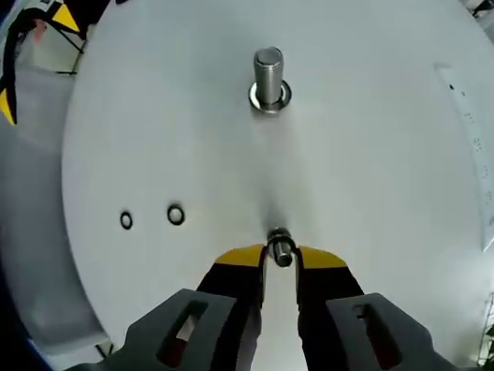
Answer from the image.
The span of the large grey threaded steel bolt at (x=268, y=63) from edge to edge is 1.8 cm.
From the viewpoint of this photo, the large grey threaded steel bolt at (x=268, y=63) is 10.9 cm away.
